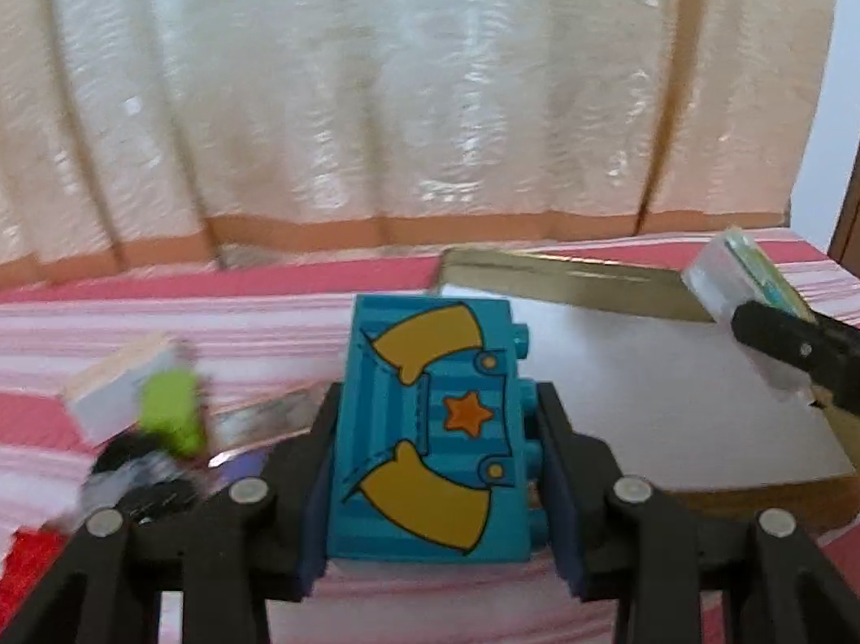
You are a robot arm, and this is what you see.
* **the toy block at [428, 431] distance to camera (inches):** 4
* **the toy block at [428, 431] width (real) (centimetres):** 4
